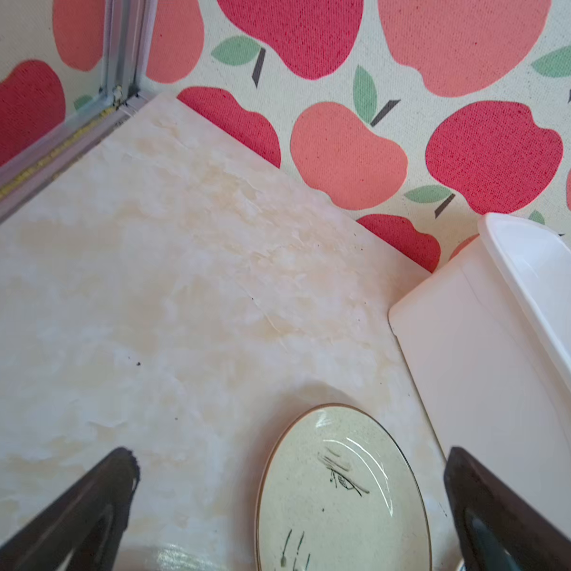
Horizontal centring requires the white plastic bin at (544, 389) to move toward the left.
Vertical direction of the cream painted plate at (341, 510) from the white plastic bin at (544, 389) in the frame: down
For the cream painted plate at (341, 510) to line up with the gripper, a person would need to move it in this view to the left.
